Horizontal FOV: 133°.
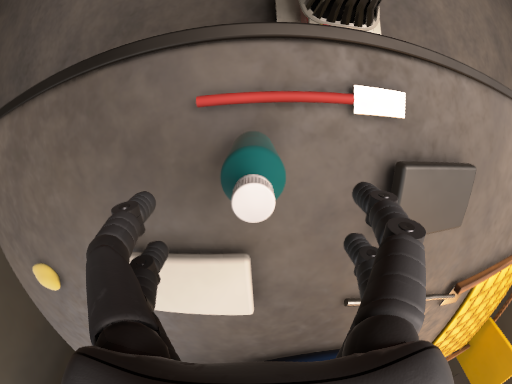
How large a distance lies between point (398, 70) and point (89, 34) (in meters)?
1.425

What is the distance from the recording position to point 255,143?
19.7cm

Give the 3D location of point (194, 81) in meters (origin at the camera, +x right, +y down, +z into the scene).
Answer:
(-0.087, -0.156, 0.276)

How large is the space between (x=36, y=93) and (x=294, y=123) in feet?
1.632

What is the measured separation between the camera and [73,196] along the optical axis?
337 millimetres

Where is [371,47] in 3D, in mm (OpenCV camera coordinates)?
(178, -223, 257)

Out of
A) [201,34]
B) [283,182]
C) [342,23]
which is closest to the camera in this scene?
[283,182]

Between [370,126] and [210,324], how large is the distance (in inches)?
21.34

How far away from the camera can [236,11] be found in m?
0.780

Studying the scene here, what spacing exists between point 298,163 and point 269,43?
0.595ft

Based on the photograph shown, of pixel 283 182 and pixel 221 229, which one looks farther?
pixel 221 229

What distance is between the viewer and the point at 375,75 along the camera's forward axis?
0.271 m

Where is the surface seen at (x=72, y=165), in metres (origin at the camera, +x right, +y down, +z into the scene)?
(-0.346, -0.050, 0.314)

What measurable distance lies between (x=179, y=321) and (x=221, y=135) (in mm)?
459

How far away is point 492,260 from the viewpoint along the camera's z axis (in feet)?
1.499

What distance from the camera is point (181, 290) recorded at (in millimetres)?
369

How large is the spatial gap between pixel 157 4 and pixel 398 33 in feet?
4.117

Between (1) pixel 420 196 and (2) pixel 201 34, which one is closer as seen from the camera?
(2) pixel 201 34

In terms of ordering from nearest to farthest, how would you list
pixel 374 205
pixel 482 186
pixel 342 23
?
1. pixel 374 205
2. pixel 482 186
3. pixel 342 23

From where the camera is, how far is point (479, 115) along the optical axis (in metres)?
0.281

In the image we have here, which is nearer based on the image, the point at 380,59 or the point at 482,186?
the point at 380,59

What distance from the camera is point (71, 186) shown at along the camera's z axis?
329 mm

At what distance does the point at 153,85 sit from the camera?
10.80 inches
